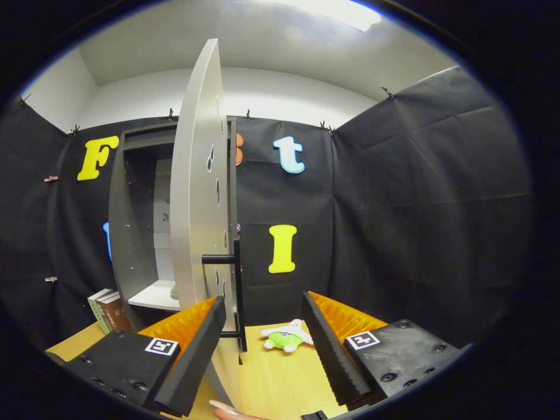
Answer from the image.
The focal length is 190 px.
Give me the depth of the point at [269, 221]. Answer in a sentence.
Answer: From the viewpoint of this photo, the point at [269, 221] is 4.3 feet away.
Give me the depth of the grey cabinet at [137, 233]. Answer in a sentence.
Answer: From the viewpoint of this photo, the grey cabinet at [137, 233] is 1.8 feet away.
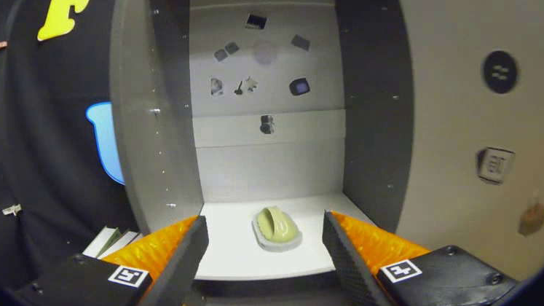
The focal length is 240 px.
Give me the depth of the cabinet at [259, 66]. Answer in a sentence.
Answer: From the viewpoint of this photo, the cabinet at [259, 66] is 1.6 feet away.
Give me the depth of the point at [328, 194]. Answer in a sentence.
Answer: From the viewpoint of this photo, the point at [328, 194] is 1.9 feet away.
